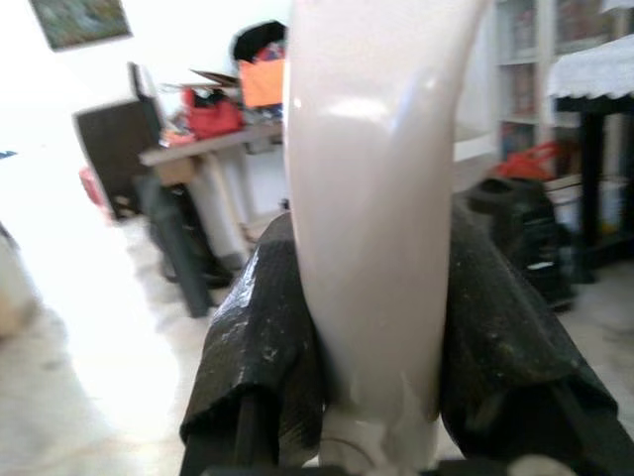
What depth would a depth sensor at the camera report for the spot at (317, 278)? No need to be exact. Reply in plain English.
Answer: The camera is 57 millimetres from the spot at (317, 278).
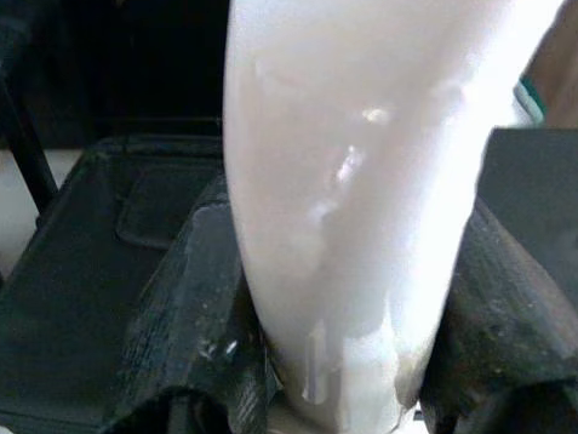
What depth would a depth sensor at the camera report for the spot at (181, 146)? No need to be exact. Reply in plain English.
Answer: The camera is 827 millimetres from the spot at (181, 146).
